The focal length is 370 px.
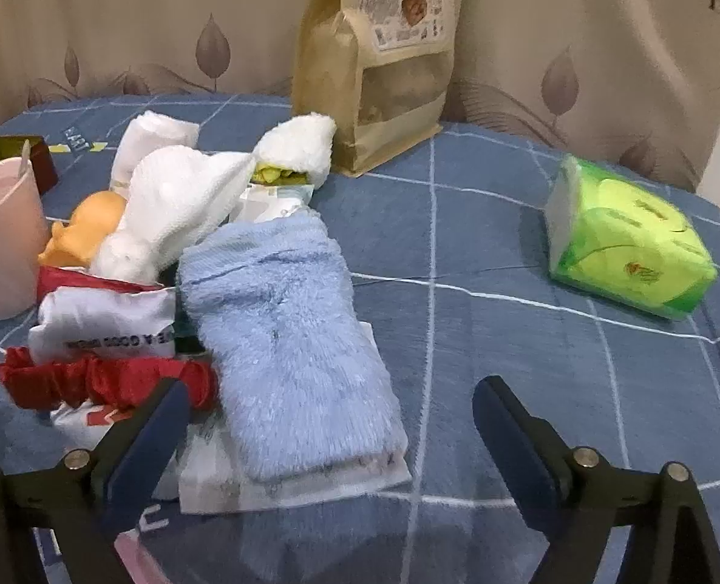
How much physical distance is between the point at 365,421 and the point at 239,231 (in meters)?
0.097

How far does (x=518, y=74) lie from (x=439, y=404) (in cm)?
39.6

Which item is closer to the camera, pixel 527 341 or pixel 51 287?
pixel 51 287

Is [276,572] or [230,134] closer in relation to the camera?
[276,572]

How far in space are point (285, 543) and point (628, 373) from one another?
0.219 meters

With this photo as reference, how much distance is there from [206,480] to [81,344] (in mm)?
76

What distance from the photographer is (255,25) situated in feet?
1.185

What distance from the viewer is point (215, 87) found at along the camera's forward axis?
43.0cm

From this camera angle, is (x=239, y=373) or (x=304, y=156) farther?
(x=304, y=156)

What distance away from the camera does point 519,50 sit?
1.115ft

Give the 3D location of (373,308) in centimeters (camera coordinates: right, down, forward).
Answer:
(0.8, 0.9, 21.1)

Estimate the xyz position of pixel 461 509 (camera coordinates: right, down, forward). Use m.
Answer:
(0.045, 0.093, 0.137)

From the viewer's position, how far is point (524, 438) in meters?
0.078

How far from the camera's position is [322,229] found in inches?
6.46

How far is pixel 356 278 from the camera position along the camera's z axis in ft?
0.741

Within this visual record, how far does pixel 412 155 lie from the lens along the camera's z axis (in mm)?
340

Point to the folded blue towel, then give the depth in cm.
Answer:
(291,324), 14.1 cm

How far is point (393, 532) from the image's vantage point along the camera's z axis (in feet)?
0.424

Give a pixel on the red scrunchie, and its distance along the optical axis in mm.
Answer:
[102,379], 119 mm
